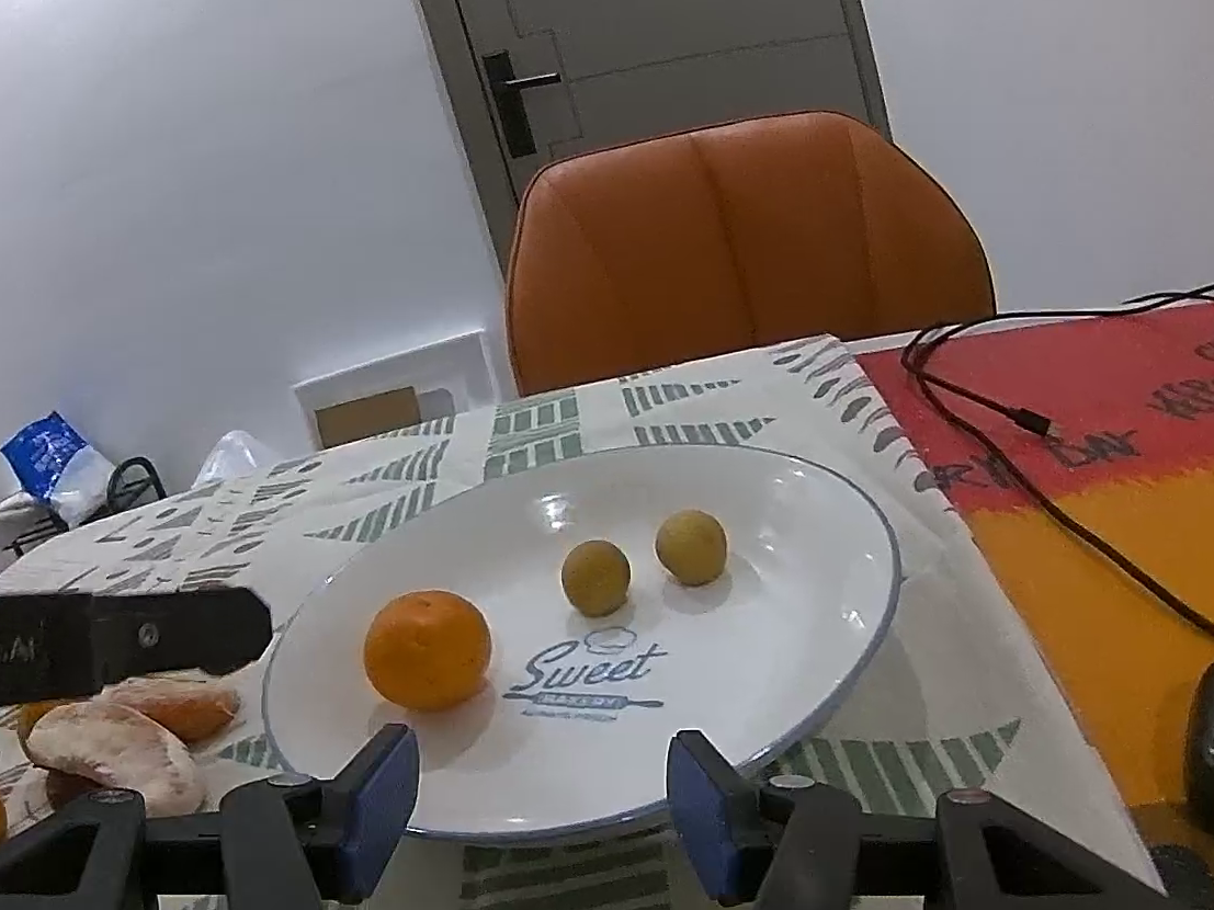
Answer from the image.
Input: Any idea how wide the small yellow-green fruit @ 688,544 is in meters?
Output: I'd put it at 0.028 m.
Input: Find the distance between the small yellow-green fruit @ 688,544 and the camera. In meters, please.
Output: 0.294 m, roughly.
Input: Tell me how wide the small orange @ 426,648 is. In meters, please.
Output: It's about 0.043 m across.
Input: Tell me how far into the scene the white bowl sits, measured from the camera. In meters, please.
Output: Depth: 0.256 m.
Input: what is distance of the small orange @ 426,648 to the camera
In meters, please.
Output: Roughly 0.264 m from the viewpoint.
